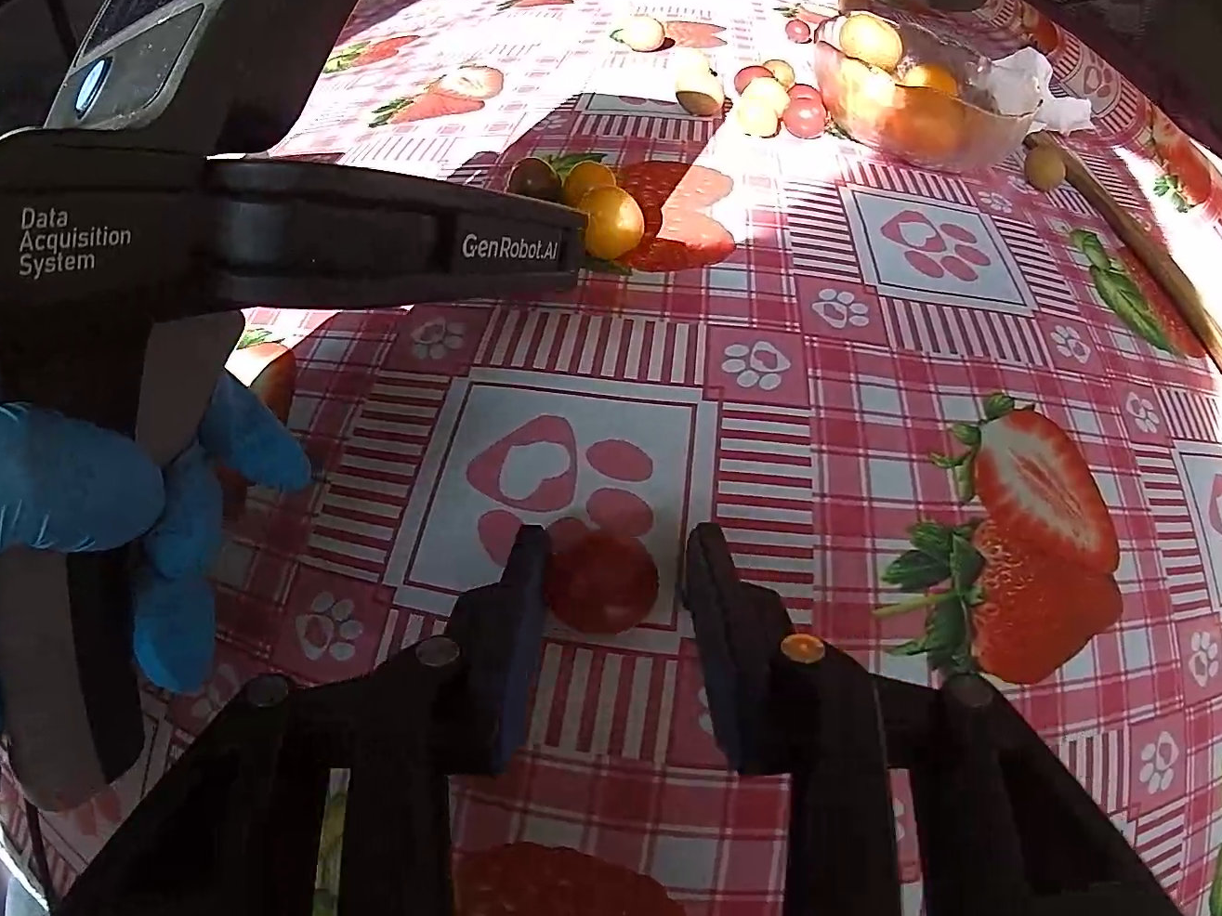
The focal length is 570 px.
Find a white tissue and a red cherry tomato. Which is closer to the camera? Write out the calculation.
White tissue: pixel (1019, 77), depth ≈ 21.2 cm
Red cherry tomato: pixel (601, 580), depth ≈ 11.5 cm
Comparison: 11.5 < 21.2
Answer: red cherry tomato
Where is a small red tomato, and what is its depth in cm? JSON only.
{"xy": [803, 114], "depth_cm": 23.4}
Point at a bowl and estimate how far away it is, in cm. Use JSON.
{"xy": [942, 131], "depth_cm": 20.0}
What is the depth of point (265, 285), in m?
0.064
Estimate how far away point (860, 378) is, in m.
0.156
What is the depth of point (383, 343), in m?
0.172
